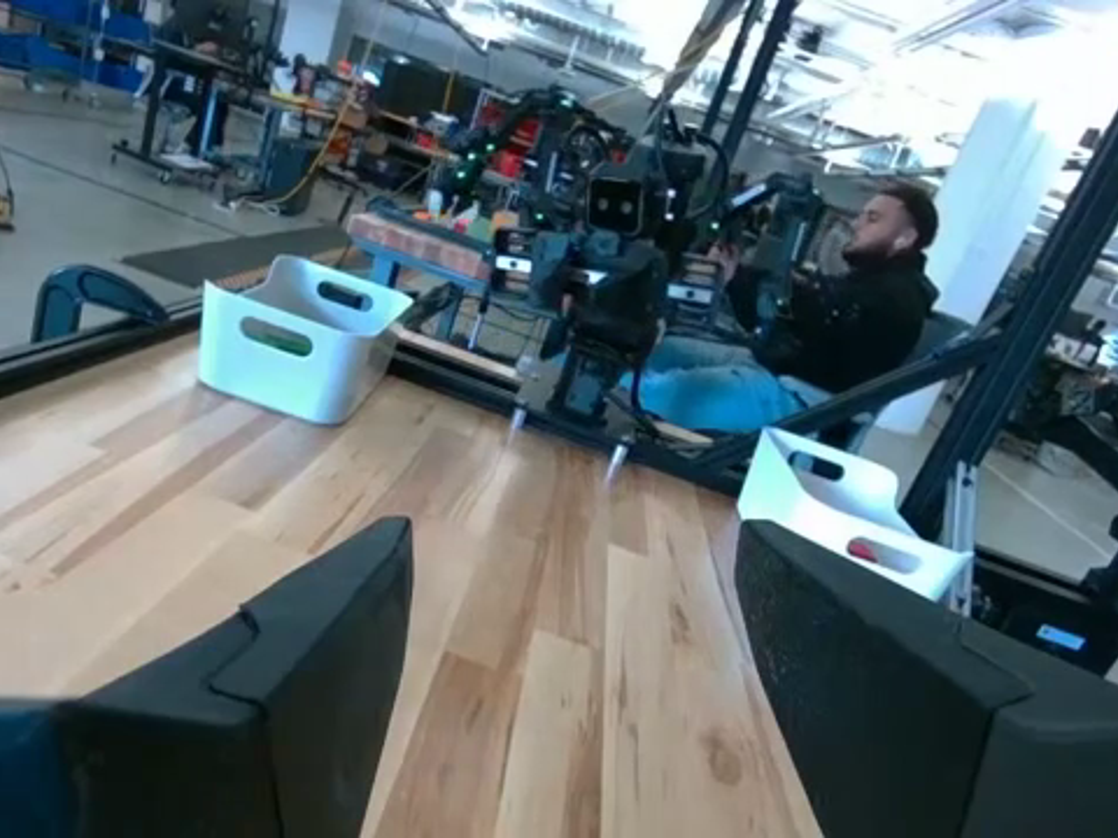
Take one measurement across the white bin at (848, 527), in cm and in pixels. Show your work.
Physical span: about 19.3 cm
Edges: (751, 466), (969, 560)
Apparent span = sqrt((969 - 751)^2 + (560 - 466)^2) = 237 px
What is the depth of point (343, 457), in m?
0.56
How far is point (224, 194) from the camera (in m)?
5.14
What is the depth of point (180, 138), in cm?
518.6
